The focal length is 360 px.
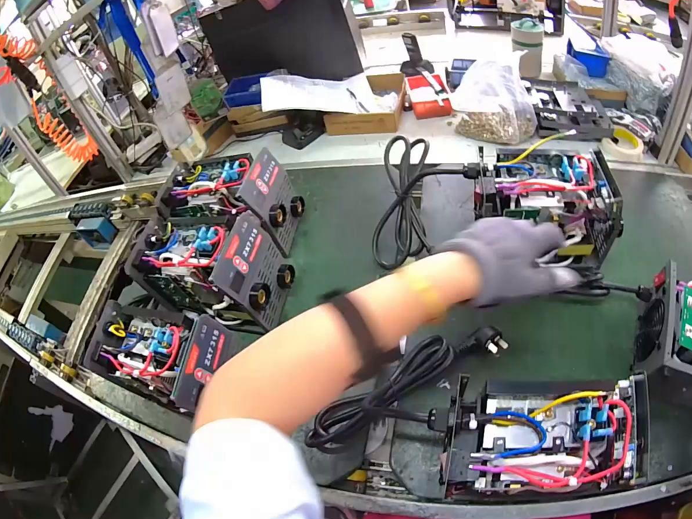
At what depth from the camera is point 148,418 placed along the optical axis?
496 mm

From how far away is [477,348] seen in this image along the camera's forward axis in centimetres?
44.6

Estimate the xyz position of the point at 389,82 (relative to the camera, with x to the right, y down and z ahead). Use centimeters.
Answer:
(11.9, -50.7, 93.3)

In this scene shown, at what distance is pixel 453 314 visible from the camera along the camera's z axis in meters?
0.510

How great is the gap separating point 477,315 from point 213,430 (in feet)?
1.242

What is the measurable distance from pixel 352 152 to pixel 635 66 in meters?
0.774

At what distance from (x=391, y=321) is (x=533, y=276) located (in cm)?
12.4

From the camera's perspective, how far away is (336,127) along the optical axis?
82.0 centimetres

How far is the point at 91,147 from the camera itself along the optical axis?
936 mm

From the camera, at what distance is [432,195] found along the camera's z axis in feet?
2.105

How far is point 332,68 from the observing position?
2.846 feet

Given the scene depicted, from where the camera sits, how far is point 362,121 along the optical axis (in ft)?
2.613

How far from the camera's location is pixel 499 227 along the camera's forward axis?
0.289m

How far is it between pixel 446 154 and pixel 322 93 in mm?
366

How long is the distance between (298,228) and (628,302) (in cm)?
59.7

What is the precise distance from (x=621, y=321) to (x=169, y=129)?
974 millimetres

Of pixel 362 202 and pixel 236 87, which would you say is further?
pixel 236 87

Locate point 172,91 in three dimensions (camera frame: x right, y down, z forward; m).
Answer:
(-0.388, -0.362, 0.657)

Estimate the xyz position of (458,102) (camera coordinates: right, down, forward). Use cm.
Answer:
(22.1, -31.1, 63.5)
